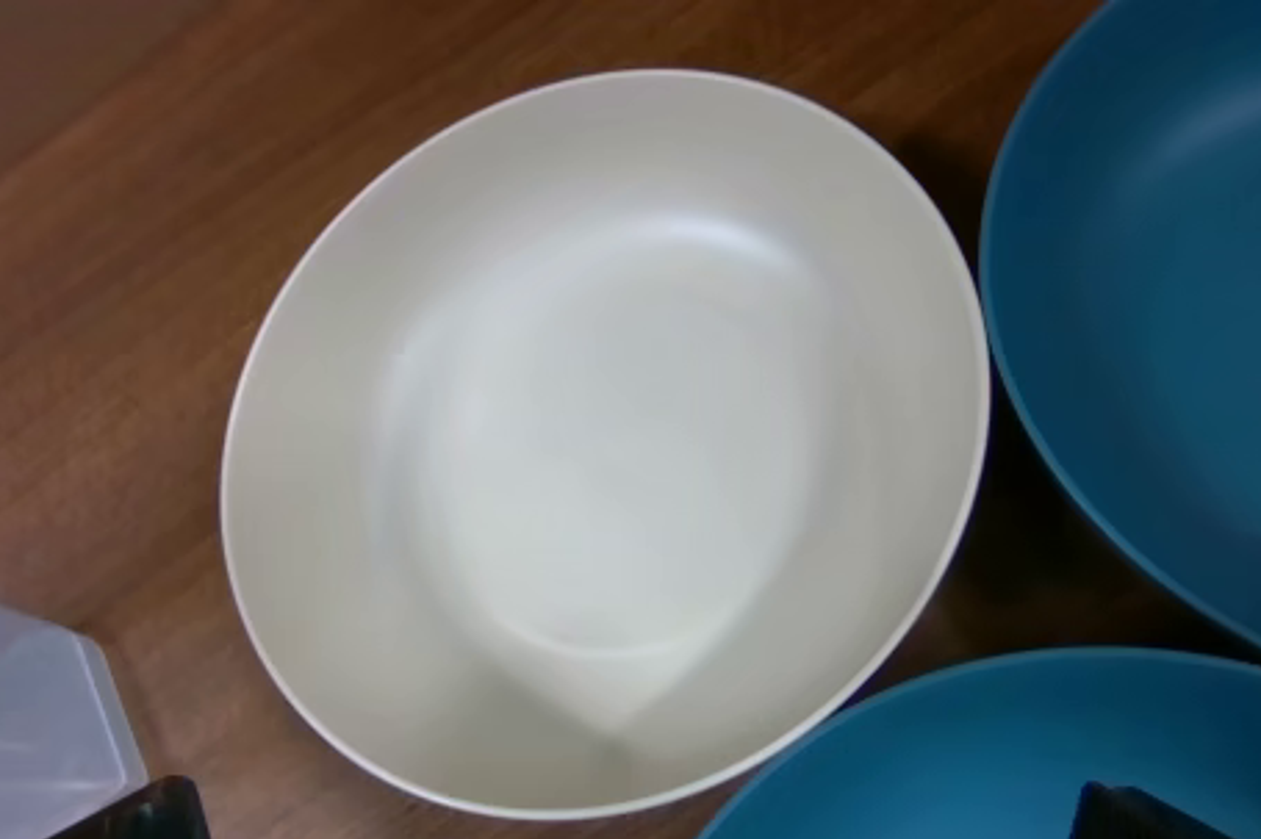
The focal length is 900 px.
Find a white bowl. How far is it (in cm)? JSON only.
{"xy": [611, 405], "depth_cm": 27.7}
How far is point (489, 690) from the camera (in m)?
0.248
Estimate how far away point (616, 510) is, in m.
0.265
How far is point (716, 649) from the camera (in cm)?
24.2
